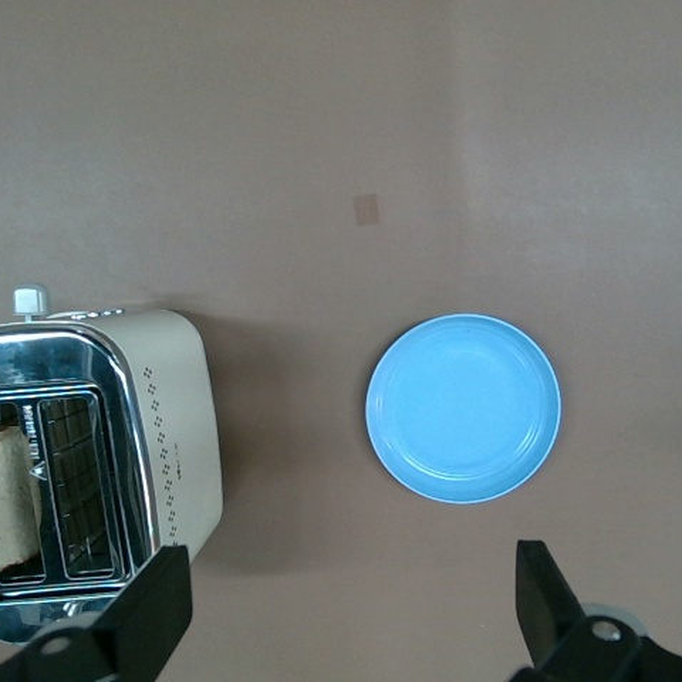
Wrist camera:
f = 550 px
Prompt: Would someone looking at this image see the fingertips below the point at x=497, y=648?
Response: no

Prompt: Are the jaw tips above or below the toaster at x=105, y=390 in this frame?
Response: below

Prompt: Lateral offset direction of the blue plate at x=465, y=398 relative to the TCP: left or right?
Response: right

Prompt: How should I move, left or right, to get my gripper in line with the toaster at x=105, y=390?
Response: left

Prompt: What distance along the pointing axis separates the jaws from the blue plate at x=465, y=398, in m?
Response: 0.410 m

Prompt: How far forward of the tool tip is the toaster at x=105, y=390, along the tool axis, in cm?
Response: 23.1 cm

